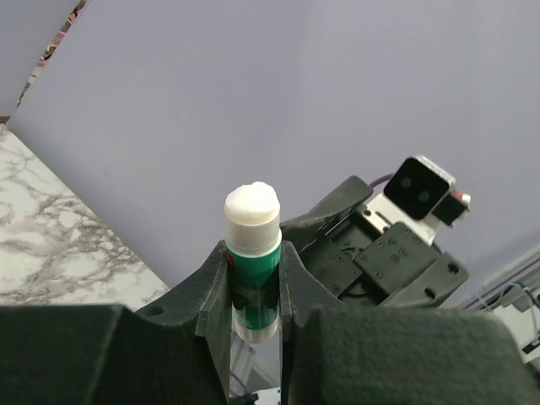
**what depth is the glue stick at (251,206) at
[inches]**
approx. 4.0 in

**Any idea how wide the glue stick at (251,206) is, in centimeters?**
approx. 1.8 cm

